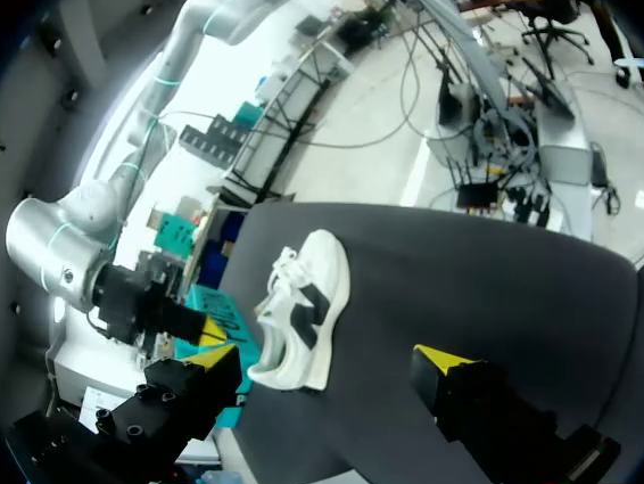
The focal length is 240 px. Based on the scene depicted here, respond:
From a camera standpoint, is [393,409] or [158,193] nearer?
[393,409]

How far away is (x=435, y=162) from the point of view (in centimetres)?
130.6

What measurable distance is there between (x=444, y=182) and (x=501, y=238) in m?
1.13

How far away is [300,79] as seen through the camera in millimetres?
3280

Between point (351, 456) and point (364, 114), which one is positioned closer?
point (351, 456)

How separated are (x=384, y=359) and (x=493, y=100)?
0.98 metres

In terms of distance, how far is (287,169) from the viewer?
3197mm

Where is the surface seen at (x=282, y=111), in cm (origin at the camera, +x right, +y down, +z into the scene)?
(-58.7, -195.6, 317.7)

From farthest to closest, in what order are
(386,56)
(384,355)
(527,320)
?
(386,56)
(384,355)
(527,320)

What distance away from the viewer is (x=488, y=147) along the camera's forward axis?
82.2 cm

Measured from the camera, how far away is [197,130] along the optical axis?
2.32 m

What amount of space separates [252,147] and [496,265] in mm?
3430

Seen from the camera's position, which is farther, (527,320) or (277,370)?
(277,370)

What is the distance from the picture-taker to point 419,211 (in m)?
0.35

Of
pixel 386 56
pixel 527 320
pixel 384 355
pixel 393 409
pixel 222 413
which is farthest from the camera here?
pixel 386 56

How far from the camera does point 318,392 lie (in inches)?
13.95

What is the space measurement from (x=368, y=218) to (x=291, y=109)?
3569mm

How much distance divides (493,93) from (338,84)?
10.681ft

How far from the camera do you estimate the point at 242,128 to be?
261.5 cm

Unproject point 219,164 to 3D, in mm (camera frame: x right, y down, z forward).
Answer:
(-1272, -973, 2685)

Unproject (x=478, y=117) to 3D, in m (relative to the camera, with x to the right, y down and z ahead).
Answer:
(0.670, -0.555, 0.780)

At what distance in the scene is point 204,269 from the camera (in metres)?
2.63

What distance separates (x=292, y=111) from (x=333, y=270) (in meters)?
3.65
